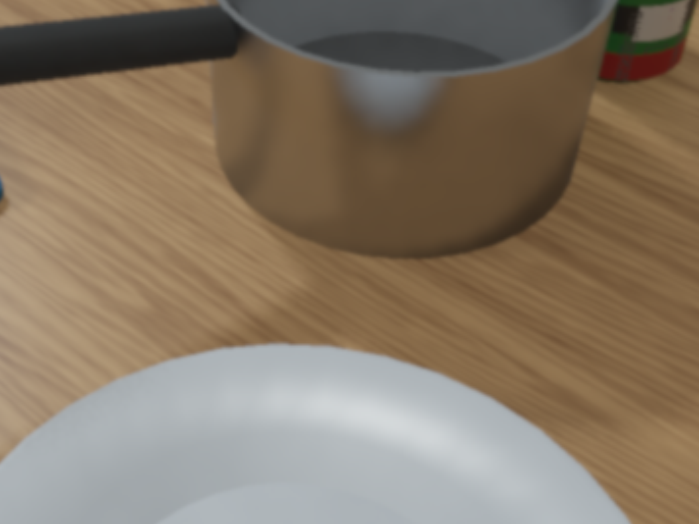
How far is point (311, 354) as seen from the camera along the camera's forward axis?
45.5 centimetres

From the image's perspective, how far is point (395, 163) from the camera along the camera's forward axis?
485 millimetres

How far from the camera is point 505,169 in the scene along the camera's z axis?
0.500 metres

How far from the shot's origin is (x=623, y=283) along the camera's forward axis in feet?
1.703

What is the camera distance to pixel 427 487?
0.432 m

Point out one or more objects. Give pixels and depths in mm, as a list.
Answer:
- pot (352, 0): 619 mm

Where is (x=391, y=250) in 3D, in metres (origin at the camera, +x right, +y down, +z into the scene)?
(0.017, -0.005, 0.519)

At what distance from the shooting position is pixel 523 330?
0.498 meters

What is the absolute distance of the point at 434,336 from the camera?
0.493 metres

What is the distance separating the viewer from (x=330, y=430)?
1.455 ft
